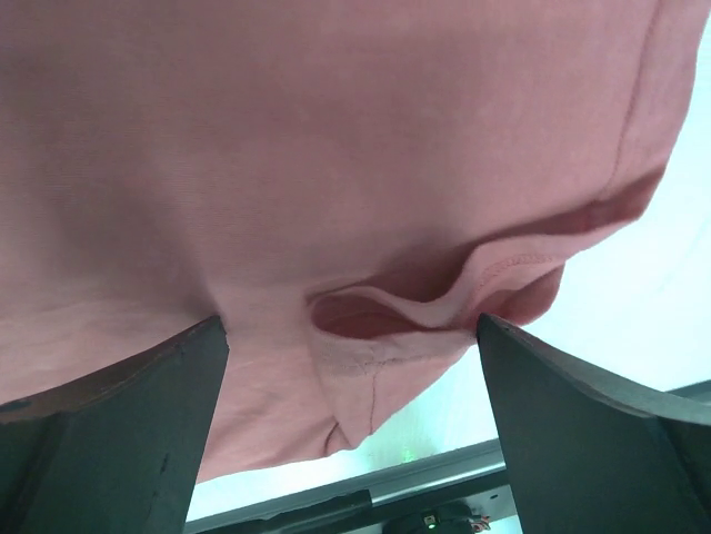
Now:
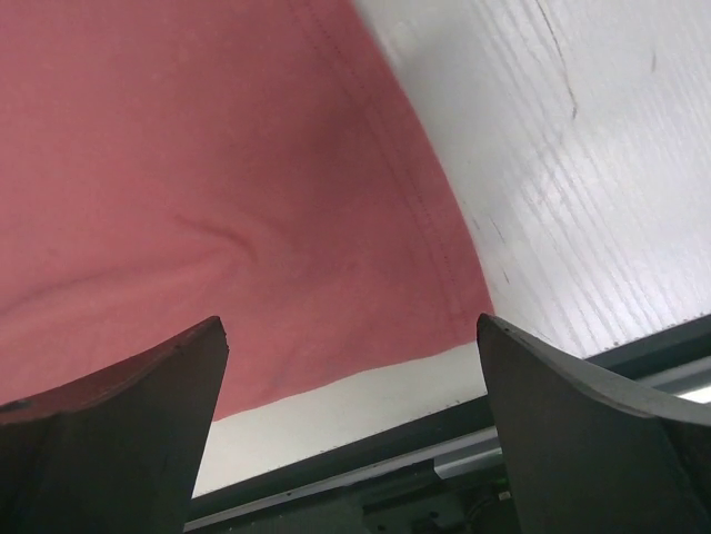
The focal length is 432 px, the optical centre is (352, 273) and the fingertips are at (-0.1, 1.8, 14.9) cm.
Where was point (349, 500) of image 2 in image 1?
[268, 533]
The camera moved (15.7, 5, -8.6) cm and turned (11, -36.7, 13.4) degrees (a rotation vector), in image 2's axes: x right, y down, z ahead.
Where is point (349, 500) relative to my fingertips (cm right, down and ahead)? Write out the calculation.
Same point in image 1: (268, 533)
Lens distortion: small
With the camera's turn undone = (268, 533) rotated by (-11, 36.7, -13.4) degrees = (672, 697)
Shift in x = 672 - 349 = 323 px
Pixels from centre = 672 - 352 = 320 px
Depth = (focal length · move right - pixels from centre · move ahead) / shift = (432 · 15.7 - 320 · (-8.6)) / 323 = (6782.4 - (-2752)) / 323 = 9534.4 / 323 = 29.5 cm
Right of the camera = (x - centre x) · depth / focal length = (349 - 352) · 29.5 / 432 = -0.2 cm
Down from the camera = (y - centre y) · depth / focal length = (500 - 273) · 29.5 / 432 = 15.5 cm
Offset = (right, down, depth) - fingertips = (-0.2, 15.5, 29.5) - (-0.1, 1.8, 14.9) = (-0.1, 13.7, 14.6) cm
Between the fingers? no
